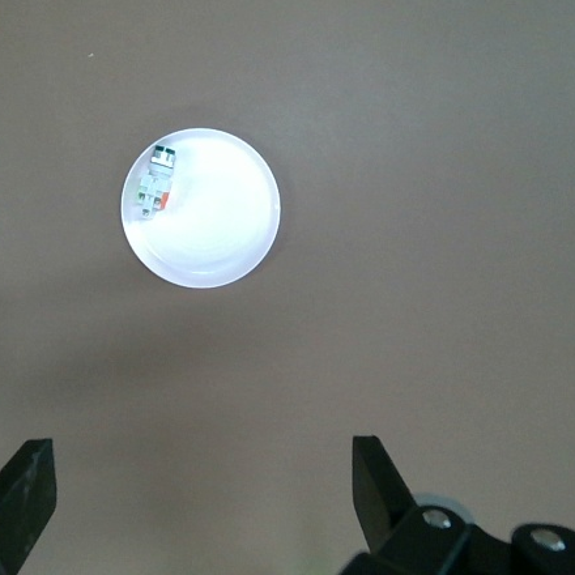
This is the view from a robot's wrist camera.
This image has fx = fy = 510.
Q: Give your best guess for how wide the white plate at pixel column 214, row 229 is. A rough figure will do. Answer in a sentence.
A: My estimate is 18 centimeters.
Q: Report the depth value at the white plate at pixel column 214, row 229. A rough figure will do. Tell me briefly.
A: 60 centimeters from the camera.
